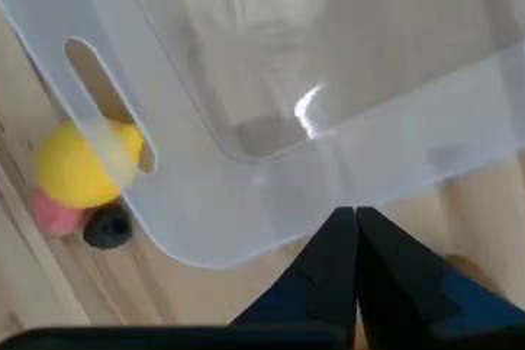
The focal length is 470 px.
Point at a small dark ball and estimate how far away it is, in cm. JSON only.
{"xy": [108, 228], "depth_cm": 24.8}
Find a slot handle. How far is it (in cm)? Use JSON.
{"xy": [97, 80], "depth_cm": 24.1}
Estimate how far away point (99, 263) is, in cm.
27.7
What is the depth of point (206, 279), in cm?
27.8
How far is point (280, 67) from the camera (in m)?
0.234
